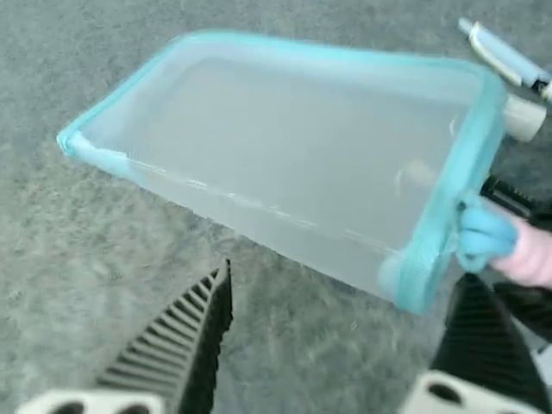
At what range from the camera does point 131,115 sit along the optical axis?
26.4cm

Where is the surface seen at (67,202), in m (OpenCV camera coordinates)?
(-0.129, -0.004, 0.243)

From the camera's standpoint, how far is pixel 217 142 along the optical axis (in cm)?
21.8

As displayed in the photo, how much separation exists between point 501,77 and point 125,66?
0.256 metres

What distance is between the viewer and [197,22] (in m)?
0.298

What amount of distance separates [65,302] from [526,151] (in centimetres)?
27.4

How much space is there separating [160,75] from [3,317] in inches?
7.10

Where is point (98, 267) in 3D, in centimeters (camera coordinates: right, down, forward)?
(-10.1, 3.4, 22.3)

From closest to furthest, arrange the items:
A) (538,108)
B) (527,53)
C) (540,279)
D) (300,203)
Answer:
(540,279)
(300,203)
(538,108)
(527,53)

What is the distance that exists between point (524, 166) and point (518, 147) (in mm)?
12

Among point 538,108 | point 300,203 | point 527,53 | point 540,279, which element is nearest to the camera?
point 540,279

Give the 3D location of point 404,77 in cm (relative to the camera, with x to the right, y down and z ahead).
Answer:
(7.1, -7.3, 21.5)

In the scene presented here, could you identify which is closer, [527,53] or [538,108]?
[538,108]

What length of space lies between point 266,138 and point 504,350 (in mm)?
158

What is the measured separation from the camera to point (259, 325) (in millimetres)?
201

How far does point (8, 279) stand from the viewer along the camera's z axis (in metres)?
0.225

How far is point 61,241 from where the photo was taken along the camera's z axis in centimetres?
23.2

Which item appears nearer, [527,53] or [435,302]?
[435,302]

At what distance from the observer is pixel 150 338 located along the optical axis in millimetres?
92

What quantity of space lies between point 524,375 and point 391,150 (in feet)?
0.460

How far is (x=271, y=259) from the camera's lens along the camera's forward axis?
0.701 ft

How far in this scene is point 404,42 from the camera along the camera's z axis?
26.5cm
